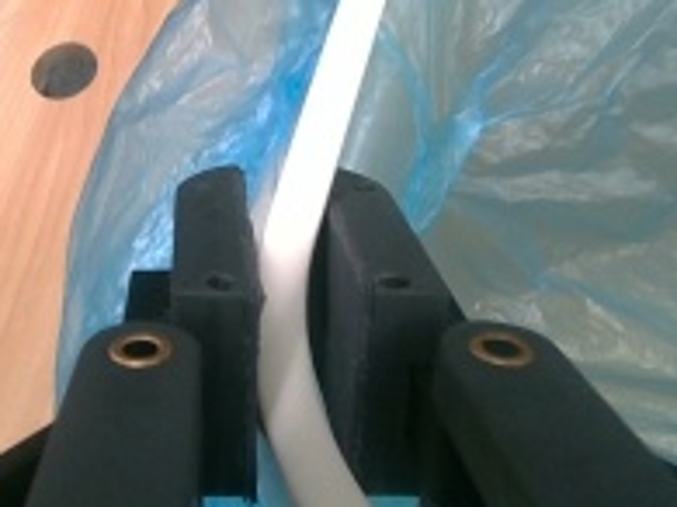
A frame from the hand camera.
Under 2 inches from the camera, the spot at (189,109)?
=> No
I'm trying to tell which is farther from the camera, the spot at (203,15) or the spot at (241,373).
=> The spot at (203,15)
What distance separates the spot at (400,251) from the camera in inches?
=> Around 3 inches
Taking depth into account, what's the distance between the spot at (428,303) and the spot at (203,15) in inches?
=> Around 3 inches
